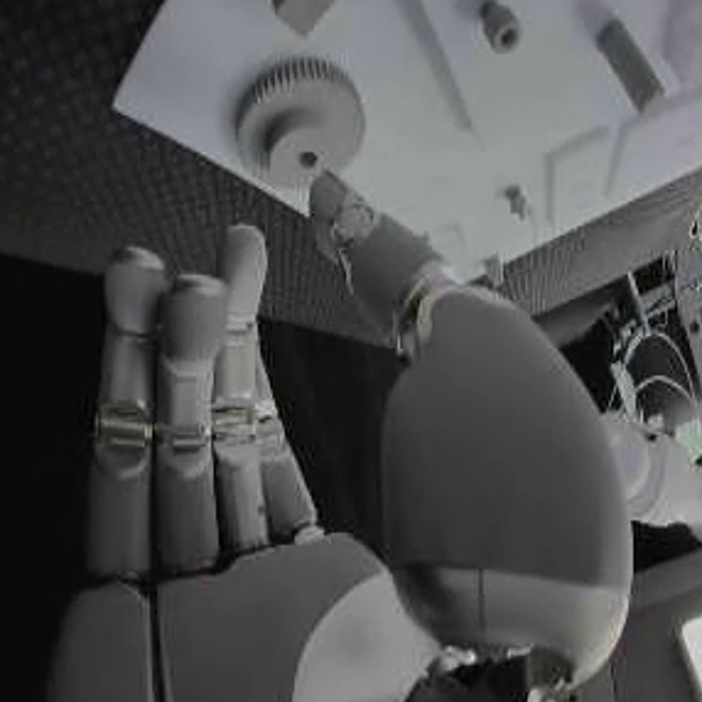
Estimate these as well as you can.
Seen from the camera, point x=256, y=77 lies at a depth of 11.9 cm.
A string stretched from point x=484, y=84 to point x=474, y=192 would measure 10.8 cm.
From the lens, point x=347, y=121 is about 13.6 cm away.
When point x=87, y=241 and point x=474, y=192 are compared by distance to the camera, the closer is point x=87, y=241.
